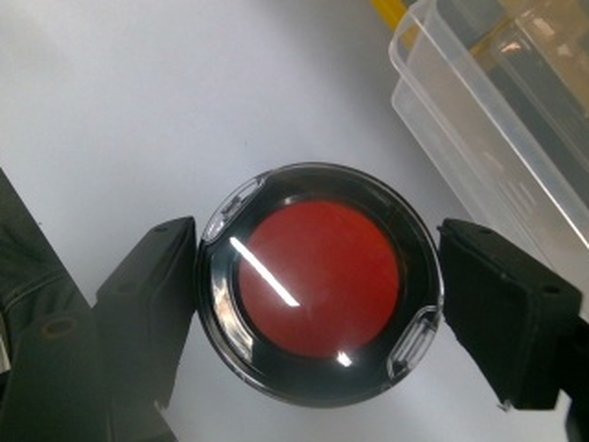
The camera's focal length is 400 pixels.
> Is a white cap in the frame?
no
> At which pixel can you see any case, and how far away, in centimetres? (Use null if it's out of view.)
(319,280), 8.5 centimetres
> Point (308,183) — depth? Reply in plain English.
The depth is 9.0 centimetres.
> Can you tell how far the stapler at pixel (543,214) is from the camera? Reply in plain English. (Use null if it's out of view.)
null
